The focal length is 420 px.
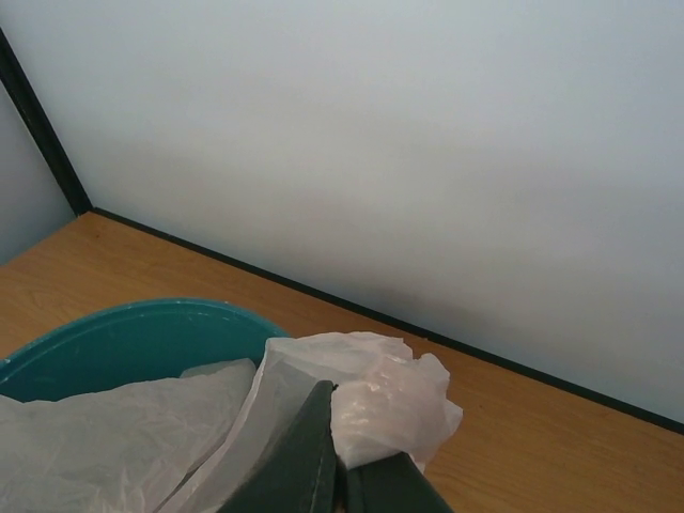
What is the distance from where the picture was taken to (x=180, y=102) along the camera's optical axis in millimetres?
573

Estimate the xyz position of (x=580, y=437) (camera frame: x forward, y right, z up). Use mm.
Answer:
(507, 293, -224)

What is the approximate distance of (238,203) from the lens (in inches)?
25.82

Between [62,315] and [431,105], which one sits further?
[62,315]

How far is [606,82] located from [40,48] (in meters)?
0.77

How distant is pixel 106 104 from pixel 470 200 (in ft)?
1.88

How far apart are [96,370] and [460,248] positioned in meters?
0.40

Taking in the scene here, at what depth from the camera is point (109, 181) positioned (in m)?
0.80

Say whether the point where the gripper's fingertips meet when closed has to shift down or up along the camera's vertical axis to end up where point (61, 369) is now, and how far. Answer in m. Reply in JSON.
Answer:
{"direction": "down", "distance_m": 0.049}

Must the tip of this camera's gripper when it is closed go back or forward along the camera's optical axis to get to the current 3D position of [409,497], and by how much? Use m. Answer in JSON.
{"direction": "back", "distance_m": 0.044}

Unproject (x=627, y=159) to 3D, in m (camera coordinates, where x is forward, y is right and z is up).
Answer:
(0.370, 0.256, 0.085)

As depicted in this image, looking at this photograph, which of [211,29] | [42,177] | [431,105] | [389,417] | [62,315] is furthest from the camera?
[42,177]

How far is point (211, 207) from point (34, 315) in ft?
1.05

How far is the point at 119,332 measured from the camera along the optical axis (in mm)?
310

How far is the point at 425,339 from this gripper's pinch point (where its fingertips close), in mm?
546

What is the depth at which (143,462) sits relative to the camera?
0.21 m

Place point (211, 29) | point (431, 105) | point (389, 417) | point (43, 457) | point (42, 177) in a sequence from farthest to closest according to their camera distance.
point (42, 177) → point (211, 29) → point (431, 105) → point (43, 457) → point (389, 417)

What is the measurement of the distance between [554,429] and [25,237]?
3.203 feet

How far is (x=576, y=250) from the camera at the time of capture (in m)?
0.45

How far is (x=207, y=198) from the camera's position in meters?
0.68

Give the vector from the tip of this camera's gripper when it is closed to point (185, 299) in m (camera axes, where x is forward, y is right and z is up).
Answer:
(0.219, -0.119, -0.002)

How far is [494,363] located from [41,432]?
21.41 inches

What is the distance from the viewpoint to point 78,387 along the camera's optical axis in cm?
30.5

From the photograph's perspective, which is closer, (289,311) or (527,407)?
(527,407)

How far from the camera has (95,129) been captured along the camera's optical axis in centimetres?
71.0

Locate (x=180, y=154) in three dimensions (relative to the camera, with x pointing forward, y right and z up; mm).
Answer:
(645, -250, 155)

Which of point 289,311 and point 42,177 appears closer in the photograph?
point 289,311
